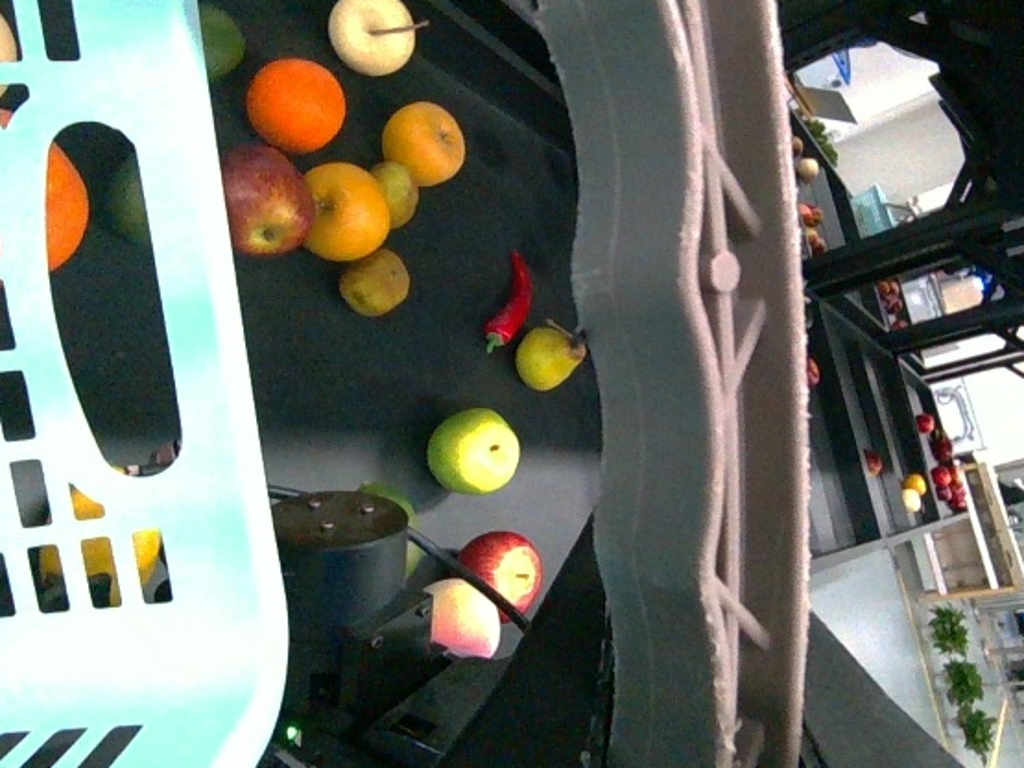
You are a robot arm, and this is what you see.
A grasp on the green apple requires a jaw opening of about 8 cm.
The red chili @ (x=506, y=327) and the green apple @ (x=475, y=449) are 18 cm apart.
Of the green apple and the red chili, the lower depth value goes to the green apple.
